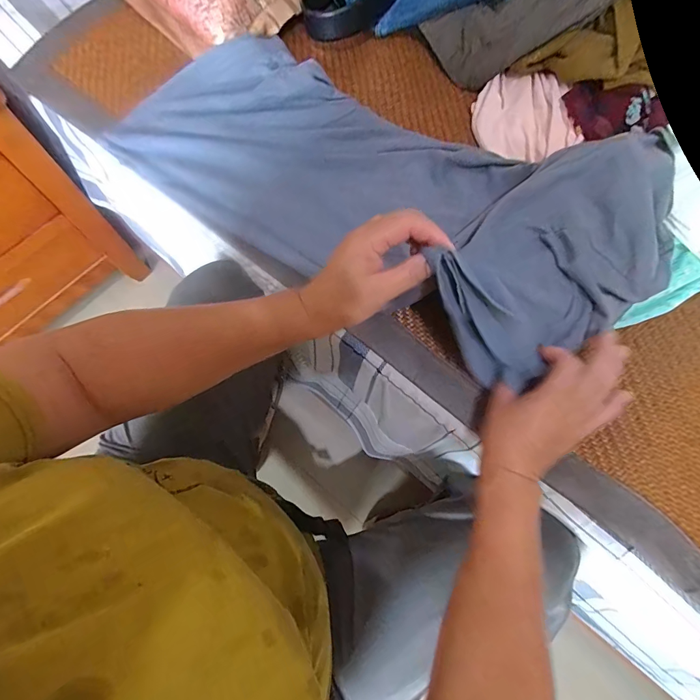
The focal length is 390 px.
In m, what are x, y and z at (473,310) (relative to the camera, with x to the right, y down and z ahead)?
(0.106, -0.034, 0.331)

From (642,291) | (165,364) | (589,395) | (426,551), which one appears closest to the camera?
(165,364)

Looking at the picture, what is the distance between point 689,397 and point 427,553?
0.319m

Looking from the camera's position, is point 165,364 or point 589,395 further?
point 589,395

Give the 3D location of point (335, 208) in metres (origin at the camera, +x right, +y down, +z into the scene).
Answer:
(-0.018, -0.172, 0.469)

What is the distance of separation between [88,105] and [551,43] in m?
0.604

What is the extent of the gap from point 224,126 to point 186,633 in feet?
1.715

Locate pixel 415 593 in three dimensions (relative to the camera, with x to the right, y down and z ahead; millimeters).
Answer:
(69, 255, 406)

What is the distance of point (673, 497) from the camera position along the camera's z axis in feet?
1.213

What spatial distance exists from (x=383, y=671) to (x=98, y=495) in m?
0.336

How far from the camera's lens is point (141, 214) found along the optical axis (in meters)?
0.746

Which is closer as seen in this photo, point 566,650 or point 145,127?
point 145,127

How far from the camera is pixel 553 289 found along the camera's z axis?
38.1 centimetres

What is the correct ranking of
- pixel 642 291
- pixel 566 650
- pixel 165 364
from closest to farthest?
1. pixel 165 364
2. pixel 642 291
3. pixel 566 650

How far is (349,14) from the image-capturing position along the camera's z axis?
0.534 meters

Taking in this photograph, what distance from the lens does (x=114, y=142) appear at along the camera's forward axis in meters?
0.483

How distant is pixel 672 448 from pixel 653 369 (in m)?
0.083

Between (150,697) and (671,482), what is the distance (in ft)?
1.467

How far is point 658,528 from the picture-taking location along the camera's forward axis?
35.6cm

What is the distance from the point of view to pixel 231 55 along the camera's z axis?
509mm

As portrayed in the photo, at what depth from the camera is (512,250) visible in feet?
1.273

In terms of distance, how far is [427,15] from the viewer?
20.82 inches
